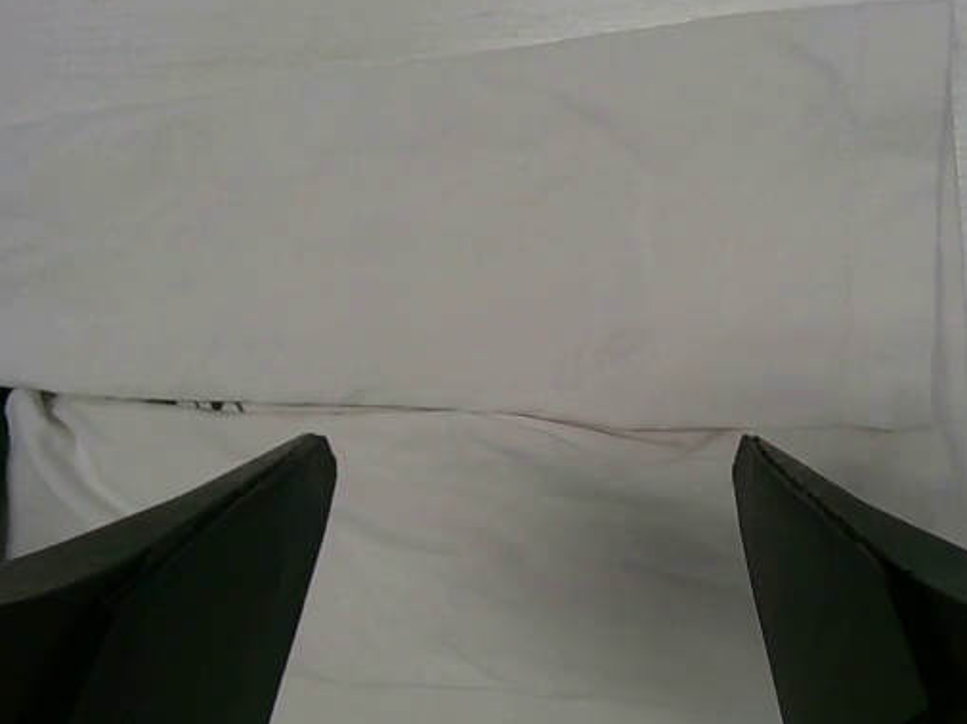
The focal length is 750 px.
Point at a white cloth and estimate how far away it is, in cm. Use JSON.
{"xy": [660, 226], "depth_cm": 25.3}
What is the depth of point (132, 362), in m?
0.318
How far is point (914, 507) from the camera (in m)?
0.240
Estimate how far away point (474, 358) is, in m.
0.275
